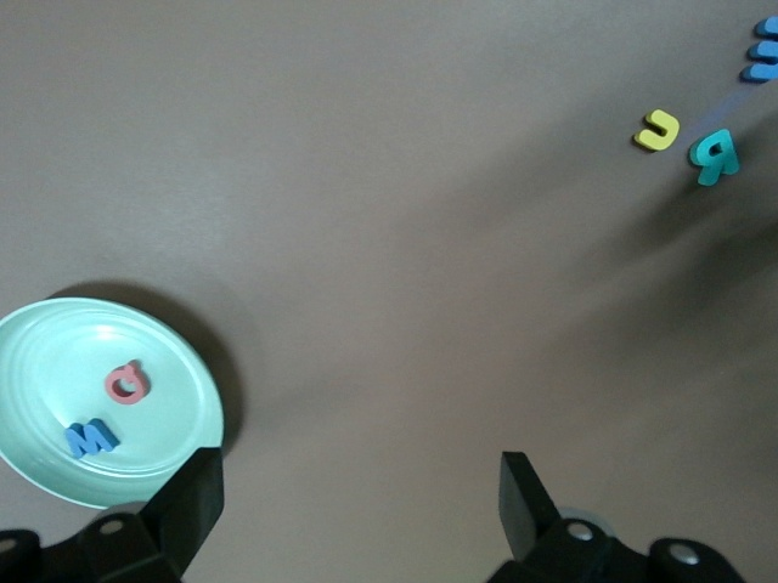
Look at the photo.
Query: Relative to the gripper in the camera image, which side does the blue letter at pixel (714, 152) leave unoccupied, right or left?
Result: left
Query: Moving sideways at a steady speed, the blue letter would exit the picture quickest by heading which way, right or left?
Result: right
